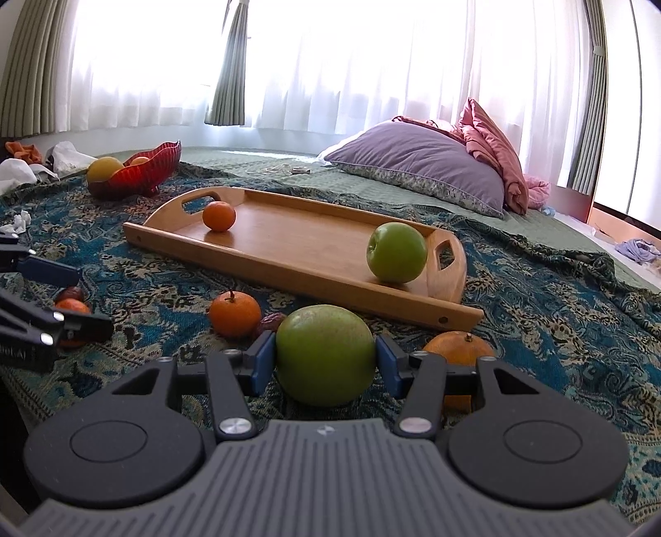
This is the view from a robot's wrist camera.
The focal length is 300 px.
[request] Is the large green apple at 325,355 nearer to the camera than the orange at 459,349, or the other way round?
[reply] large green apple
[request] Let me know the depth of pixel 211,125. Use meters.
[reply] 1.756
[request] How far into the scene is pixel 184,254, counting from the camera (meters)?
[reply] 0.280
[request] Distance from camera to pixel 361,127: does it exceed 1 metre?
[reply] Yes.
[request] How far are pixel 207,226 and the large green apple at 325,355 from each other (meters)?
[reply] 0.277
[request] For this image, determine the depth of pixel 296,406. Use meters.
[reply] 0.149
[request] I'd like the distance from the camera to pixel 207,226. Use meters.
[reply] 0.345
